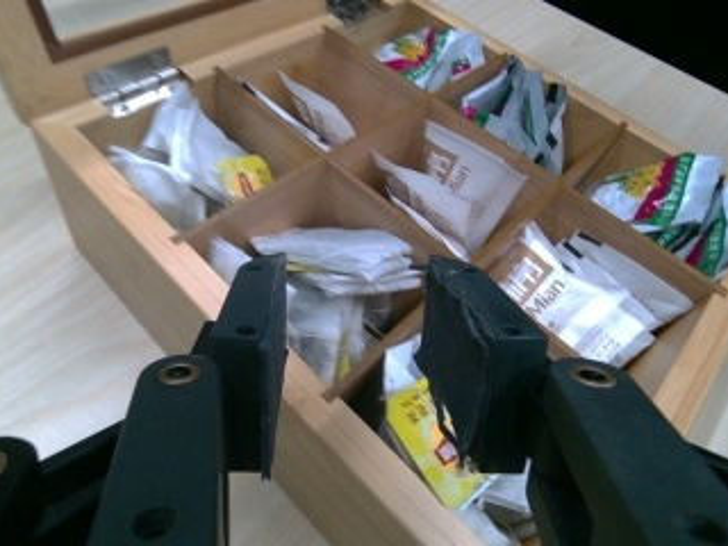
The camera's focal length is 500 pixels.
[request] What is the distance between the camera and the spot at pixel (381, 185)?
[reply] Depth: 22.6 cm.
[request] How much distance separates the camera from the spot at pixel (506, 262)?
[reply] Roughly 20.6 cm from the viewpoint.
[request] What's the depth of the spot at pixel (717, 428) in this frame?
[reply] Maybe 25.1 cm.
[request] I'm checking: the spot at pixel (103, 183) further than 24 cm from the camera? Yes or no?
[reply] no
